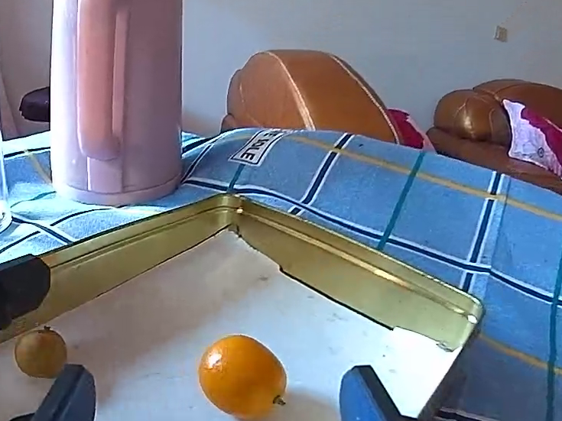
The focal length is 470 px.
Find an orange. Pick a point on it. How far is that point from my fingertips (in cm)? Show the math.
Where the fingertips would meet: pixel (219, 380), depth ≈ 12.9 cm
Orange: pixel (241, 375), depth ≈ 19.7 cm
Forward = object depth - fingertip depth = 19.7 - 12.9 = 6.8 cm
Right of the fingertips ≈ 1.0 cm
Down from the fingertips ≈ 1.7 cm
Straight-line distance = √(forward² + right² + down²) = √(6.8² + 1.0² + 1.7²) = 7.1 cm
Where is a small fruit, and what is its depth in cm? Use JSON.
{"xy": [40, 352], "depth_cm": 21.6}
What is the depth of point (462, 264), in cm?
33.7
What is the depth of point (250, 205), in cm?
32.5
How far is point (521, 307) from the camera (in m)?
0.29
